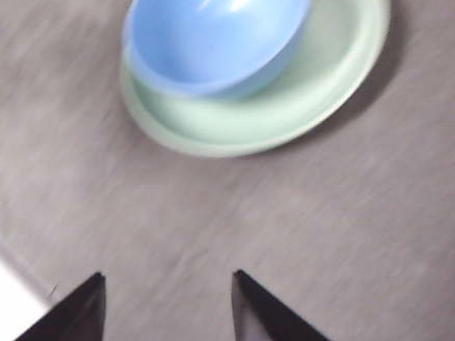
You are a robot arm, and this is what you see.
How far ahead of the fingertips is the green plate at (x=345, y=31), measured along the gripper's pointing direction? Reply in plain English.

About 24.9 cm, forward only.

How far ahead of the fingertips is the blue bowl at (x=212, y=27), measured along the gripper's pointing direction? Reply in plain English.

About 30.4 cm, forward only.

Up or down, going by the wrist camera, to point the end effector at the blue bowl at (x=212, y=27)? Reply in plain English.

Go up to aim at the blue bowl at (x=212, y=27).

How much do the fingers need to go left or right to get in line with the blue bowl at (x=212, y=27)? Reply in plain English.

Estimate: 3.8 cm right.

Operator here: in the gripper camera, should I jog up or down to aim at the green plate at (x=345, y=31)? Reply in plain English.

I'd say up.

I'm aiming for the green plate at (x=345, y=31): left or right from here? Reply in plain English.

Right.

